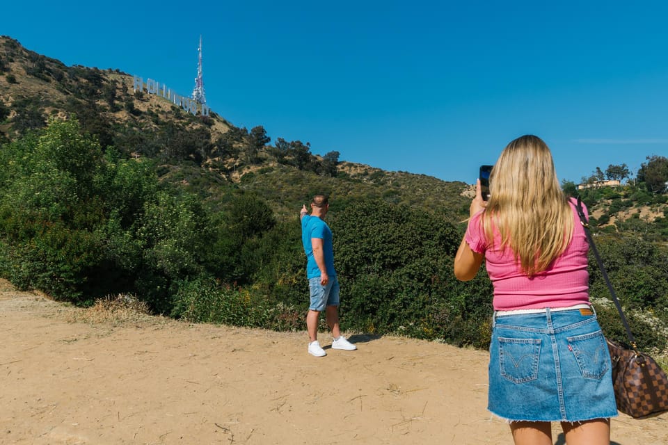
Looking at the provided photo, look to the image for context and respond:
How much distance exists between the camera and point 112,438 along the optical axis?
3387 mm

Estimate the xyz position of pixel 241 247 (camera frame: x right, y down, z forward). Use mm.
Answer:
(-3606, 986, 17422)

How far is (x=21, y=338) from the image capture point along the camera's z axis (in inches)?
223

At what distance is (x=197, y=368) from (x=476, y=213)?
12.3ft

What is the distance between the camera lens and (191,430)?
3525 mm

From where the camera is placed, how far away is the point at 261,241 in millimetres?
17266

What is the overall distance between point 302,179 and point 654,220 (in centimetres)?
2984

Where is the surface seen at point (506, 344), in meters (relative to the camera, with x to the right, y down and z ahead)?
(0.70, 0.50, 1.83)

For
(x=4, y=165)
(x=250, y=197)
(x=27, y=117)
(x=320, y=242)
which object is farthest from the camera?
(x=27, y=117)

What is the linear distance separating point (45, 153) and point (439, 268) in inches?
419

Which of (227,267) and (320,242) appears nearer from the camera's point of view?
(320,242)

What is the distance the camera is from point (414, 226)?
404 inches

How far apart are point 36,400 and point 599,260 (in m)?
4.48

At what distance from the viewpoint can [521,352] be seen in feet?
5.83

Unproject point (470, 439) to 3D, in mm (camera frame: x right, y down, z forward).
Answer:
(1050, 1670, 3447)

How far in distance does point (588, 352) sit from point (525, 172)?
0.74 m

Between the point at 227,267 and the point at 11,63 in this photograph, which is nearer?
the point at 227,267

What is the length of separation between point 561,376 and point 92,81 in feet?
228

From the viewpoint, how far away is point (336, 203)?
99.6 feet

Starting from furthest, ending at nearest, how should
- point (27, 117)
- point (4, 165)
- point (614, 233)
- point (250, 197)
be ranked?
point (27, 117), point (614, 233), point (250, 197), point (4, 165)

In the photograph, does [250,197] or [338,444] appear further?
[250,197]

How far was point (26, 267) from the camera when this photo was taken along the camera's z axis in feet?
29.9

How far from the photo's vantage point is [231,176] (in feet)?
168
